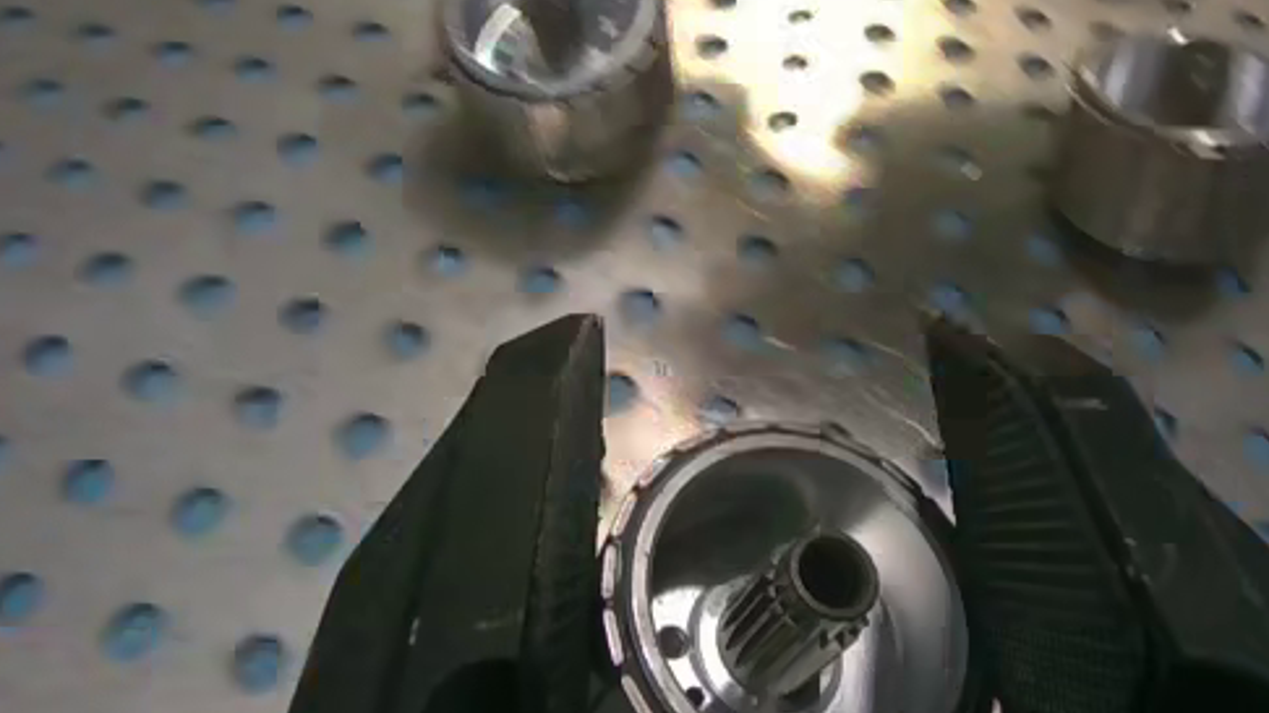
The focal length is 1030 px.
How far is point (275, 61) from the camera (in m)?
0.181
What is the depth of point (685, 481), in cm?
10.2
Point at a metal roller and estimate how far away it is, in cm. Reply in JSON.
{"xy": [1184, 139], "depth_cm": 15.5}
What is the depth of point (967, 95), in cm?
19.2
